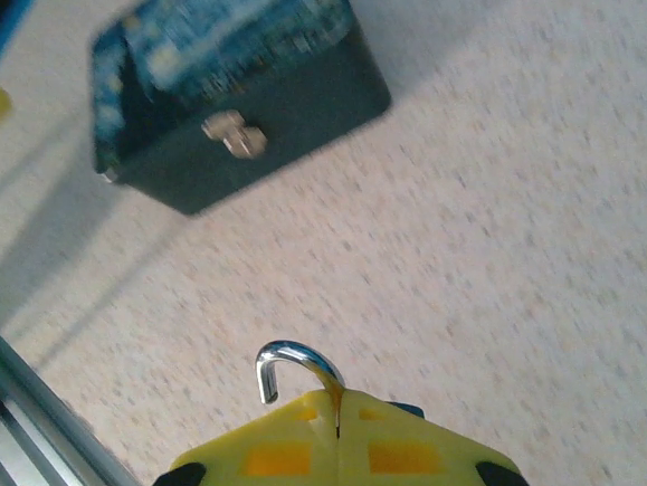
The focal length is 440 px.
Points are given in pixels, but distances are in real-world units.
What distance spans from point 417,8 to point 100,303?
31.2 centimetres

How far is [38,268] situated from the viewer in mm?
386

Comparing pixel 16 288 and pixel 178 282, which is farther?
pixel 16 288

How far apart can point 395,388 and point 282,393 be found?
0.07 meters

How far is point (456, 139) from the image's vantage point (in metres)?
0.25

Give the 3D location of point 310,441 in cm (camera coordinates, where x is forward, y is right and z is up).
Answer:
(7.0, -0.2, -3.2)

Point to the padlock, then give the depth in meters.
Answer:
(298, 358), 0.091 meters

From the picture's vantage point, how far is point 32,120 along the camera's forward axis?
0.47 meters

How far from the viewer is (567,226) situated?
8.20 inches

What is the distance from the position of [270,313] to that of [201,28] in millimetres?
173

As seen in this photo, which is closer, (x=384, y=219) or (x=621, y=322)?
(x=621, y=322)

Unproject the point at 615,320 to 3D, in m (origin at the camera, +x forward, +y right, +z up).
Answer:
(0.188, 0.129, -0.034)

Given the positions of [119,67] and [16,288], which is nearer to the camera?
[119,67]

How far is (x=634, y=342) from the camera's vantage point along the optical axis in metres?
0.18

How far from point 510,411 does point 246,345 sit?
5.96 inches

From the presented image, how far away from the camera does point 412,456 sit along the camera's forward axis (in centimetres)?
7.1

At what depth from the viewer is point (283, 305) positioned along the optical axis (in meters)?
0.26

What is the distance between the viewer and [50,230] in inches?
15.55
